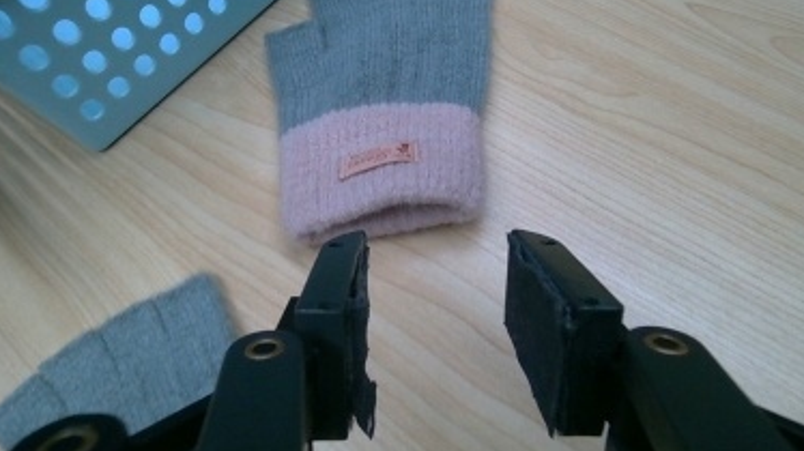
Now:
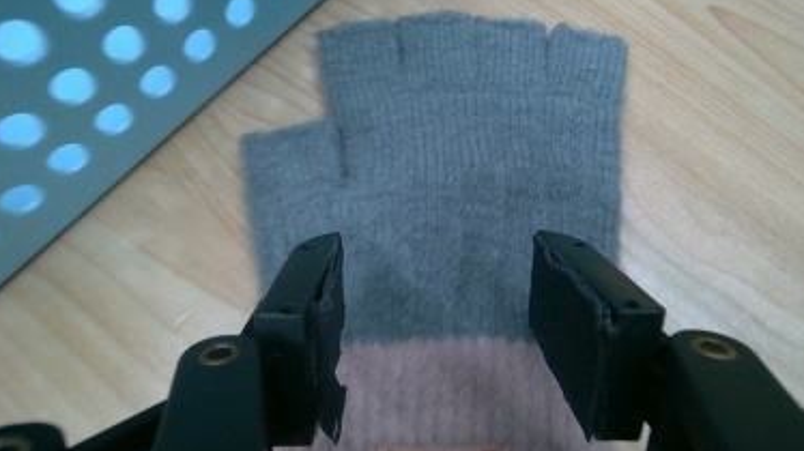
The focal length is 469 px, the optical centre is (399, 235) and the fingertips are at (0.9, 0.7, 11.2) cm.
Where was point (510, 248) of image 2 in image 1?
[421, 67]
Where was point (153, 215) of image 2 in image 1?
[213, 89]
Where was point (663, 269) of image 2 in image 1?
[521, 81]
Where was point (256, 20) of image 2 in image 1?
out of view
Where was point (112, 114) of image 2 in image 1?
[192, 20]
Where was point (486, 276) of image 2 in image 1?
[407, 81]
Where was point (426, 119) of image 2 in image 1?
[371, 12]
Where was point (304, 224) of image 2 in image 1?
[303, 73]
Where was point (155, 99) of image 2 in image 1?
[216, 15]
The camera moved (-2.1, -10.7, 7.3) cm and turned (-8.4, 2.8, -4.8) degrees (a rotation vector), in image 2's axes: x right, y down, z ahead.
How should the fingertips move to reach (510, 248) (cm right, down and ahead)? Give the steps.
Match in image 1: (421, 67)
Lens distortion: small
With the camera's turn undone = (421, 67) rotated by (8.4, -2.8, 4.8) degrees = (417, -13)
Parallax in y = -13 − 248 = -261 px
Pixels from centre = -13 − 235 = -248 px
Depth = (focal length × move down − pixels from centre × move ahead) / parallax = (469 × (-10.7) − (-248) × 7.3) / (-261) = (-5018.3 − (-1810.4)) / (-261) = -3207.9 / (-261) = 12.3 cm
Right of the camera = (x − centre x) × depth / focal length = (510 − 399) × 12.3 / 469 = 2.9 cm
Down from the camera = (y − centre y) × depth / focal length = (248 − 235) × 12.3 / 469 = 0.3 cm
Offset = (right, down, depth) − fingertips = (2.9, 0.3, 12.3) − (0.9, 0.7, 11.2) = (2.0, -0.4, 1.1) cm
If I closed now, would that point be between the fingertips? maybe
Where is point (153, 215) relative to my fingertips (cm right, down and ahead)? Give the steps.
Match in image 1: (213, 89)
Lens distortion: small
With the camera's turn undone = (213, 89) rotated by (8.4, -2.8, 4.8) degrees = (190, -13)
Parallax in y = -13 − 215 = -228 px
Pixels from centre = -13 − 235 = -248 px
Depth = (focal length × move down − pixels from centre × move ahead) / parallax = (469 × (-10.7) − (-248) × 7.3) / (-228) = (-5018.3 − (-1810.4)) / (-228) = -3207.9 / (-228) = 14.1 cm
Right of the camera = (x − centre x) × depth / focal length = (153 − 399) × 14.1 / 469 = -7.4 cm
Down from the camera = (y − centre y) × depth / focal length = (215 − 235) × 14.1 / 469 = -0.6 cm
Offset = (right, down, depth) − fingertips = (-7.4, -0.6, 14.1) − (0.9, 0.7, 11.2) = (-8.3, -1.3, 2.9) cm
If I closed now, would that point be between the fingertips? no
